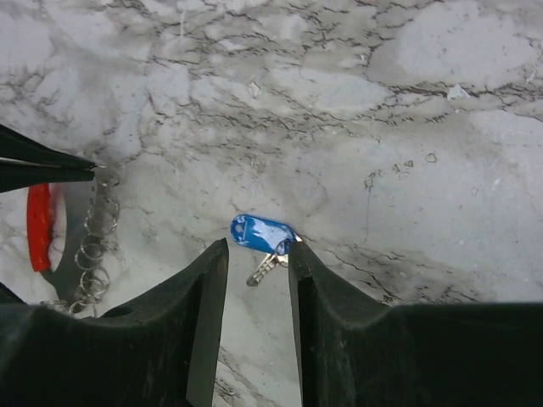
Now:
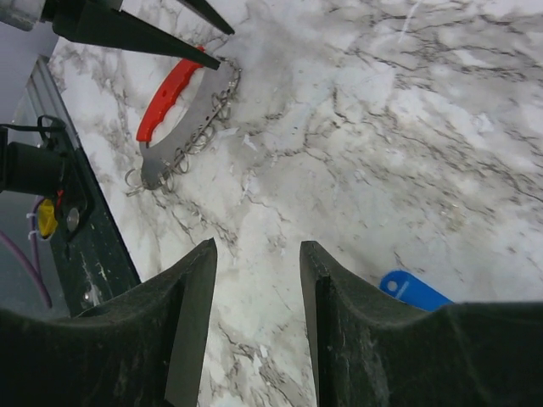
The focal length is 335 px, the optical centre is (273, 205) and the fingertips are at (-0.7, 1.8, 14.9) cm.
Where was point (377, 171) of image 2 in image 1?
[201, 148]
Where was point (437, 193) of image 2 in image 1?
[243, 150]
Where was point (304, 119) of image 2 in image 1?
[134, 126]
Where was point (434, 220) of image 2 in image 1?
[248, 170]
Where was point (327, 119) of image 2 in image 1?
[151, 120]
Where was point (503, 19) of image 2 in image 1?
[241, 12]
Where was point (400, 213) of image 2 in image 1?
[225, 173]
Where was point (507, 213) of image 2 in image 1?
[287, 147]
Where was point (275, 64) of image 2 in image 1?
[94, 85]
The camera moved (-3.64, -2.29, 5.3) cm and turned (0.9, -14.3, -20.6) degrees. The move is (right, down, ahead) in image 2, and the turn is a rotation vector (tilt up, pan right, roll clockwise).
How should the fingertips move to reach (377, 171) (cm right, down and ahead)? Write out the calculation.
Match in image 1: (201, 148)
Lens distortion: small
Without the rotation = (201, 148) rotated by (-0.9, 14.3, 20.6) degrees = (307, 148)
Parallax in x = 307 - 377 = -70 px
Pixels from centre = 307 - 273 = 34 px
Depth = (focal length * move right - pixels from centre * move ahead) / parallax = (335 * (-3.64) - 34 * 5.3) / (-70) = (-1219.4 - 180.2) / (-70) = -1399.6 / (-70) = 20.0 cm
Right of the camera = (x - centre x) * depth / focal length = (377 - 273) * 20.0 / 335 = 6.2 cm
Down from the camera = (y - centre y) * depth / focal length = (171 - 205) * 20.0 / 335 = -2.0 cm
Offset = (right, down, depth) - fingertips = (6.2, -2.0, 20.0) - (-0.7, 1.8, 14.9) = (6.9, -3.8, 5.1) cm
Would the fingertips close on that exact spot? no
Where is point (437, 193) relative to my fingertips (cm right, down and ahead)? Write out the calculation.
Match in image 1: (243, 150)
Lens distortion: small
Without the rotation = (243, 150) rotated by (-0.9, 14.3, 20.6) degrees = (346, 162)
Parallax in x = 346 - 437 = -91 px
Pixels from centre = 346 - 273 = 73 px
Depth = (focal length * move right - pixels from centre * move ahead) / parallax = (335 * (-3.64) - 73 * 5.3) / (-91) = (-1219.4 - 386.9) / (-91) = -1606.3 / (-91) = 17.7 cm
Right of the camera = (x - centre x) * depth / focal length = (437 - 273) * 17.7 / 335 = 8.7 cm
Down from the camera = (y - centre y) * depth / focal length = (193 - 205) * 17.7 / 335 = -0.6 cm
Offset = (right, down, depth) - fingertips = (8.7, -0.6, 17.7) - (-0.7, 1.8, 14.9) = (9.4, -2.4, 2.8) cm
Would the fingertips close on that exact spot? no
